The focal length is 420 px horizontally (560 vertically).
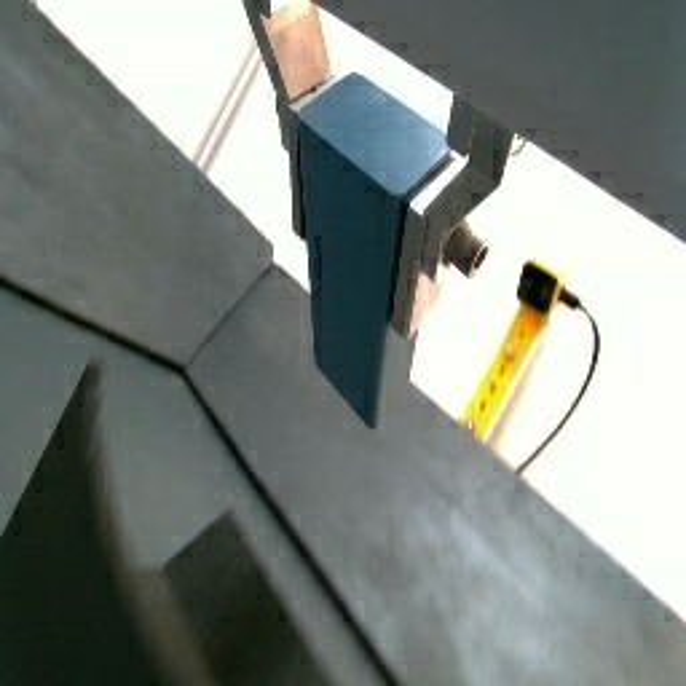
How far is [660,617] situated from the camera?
31.7 cm

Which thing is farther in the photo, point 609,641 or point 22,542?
point 609,641

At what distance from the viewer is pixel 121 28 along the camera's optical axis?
2.795 ft

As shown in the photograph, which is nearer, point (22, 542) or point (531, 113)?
point (531, 113)

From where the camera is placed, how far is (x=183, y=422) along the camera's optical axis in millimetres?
390

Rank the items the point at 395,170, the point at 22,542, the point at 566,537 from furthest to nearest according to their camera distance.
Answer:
1. the point at 566,537
2. the point at 22,542
3. the point at 395,170

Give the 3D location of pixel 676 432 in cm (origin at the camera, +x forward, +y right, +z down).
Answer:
(38.6, 31.7, 6.1)

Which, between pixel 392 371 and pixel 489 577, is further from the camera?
pixel 489 577

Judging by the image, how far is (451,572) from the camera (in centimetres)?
33.2

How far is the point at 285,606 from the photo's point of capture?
0.652 ft

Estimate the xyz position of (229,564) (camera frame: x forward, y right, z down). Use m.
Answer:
(0.213, -0.054, 0.083)

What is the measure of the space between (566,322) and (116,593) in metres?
0.551

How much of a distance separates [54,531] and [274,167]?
0.805 meters

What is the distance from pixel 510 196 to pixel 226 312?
42.6cm

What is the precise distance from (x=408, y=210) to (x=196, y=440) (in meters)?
0.322

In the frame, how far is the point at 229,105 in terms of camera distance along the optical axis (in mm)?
968

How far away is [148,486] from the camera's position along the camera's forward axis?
0.272m

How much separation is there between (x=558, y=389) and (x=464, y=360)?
121 mm

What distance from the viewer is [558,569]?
338 millimetres

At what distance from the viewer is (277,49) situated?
0.116 metres

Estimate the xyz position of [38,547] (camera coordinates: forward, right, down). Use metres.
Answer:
(0.139, -0.099, 0.051)

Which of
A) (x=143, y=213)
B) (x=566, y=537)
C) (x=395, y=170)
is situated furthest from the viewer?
(x=143, y=213)

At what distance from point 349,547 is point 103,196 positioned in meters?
0.349
